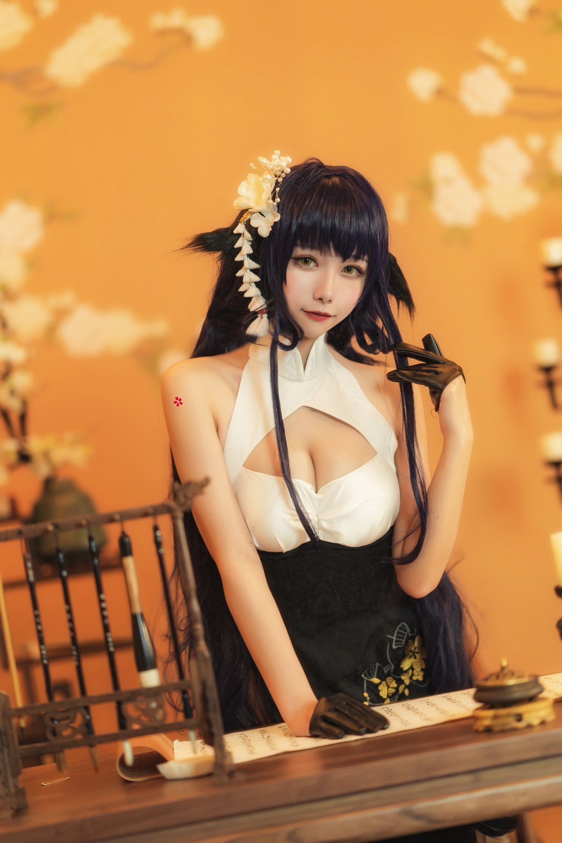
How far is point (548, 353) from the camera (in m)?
4.174
